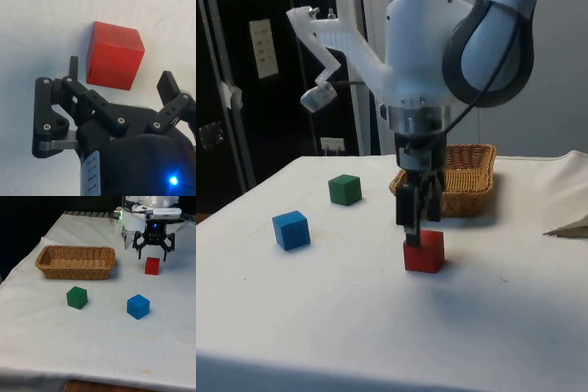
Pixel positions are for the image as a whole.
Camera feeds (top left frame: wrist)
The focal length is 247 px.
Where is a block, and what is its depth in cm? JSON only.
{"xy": [114, 55], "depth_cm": 24.6}
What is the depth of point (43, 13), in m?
0.268
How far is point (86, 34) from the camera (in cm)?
28.3
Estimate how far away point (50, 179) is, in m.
0.458
